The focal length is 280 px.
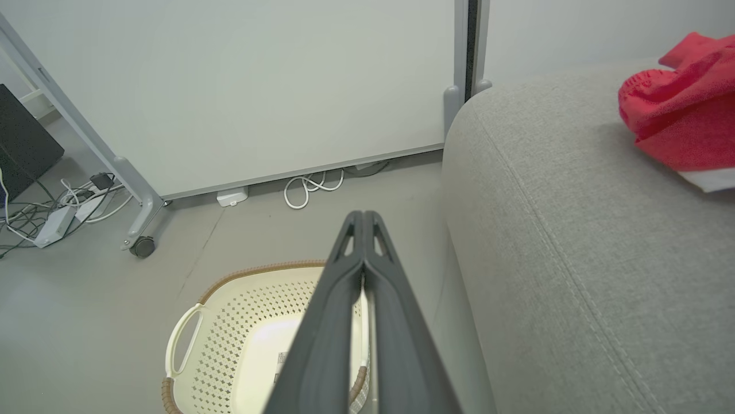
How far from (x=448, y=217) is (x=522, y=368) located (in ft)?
0.991

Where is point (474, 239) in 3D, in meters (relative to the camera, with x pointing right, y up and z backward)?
(0.137, -0.043, -0.350)

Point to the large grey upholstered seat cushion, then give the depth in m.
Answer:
(574, 242), 0.216 m

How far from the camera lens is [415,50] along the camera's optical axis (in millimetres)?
643

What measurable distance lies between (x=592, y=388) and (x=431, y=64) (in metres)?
0.674

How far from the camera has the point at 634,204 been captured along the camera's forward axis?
8.30 inches

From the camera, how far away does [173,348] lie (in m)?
0.403

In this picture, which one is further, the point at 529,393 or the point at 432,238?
the point at 432,238

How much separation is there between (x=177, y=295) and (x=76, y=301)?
1.127 ft

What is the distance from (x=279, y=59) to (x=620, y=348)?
731 millimetres

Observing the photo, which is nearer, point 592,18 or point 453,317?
point 453,317

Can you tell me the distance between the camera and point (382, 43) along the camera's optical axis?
2.066ft

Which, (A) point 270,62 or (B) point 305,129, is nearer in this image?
(A) point 270,62

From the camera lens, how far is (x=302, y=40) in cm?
61.7

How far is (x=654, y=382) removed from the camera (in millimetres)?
147

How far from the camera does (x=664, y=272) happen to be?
0.174m

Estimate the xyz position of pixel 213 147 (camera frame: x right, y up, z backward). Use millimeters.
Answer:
(-430, 163, -790)

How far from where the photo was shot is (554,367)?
0.642 feet
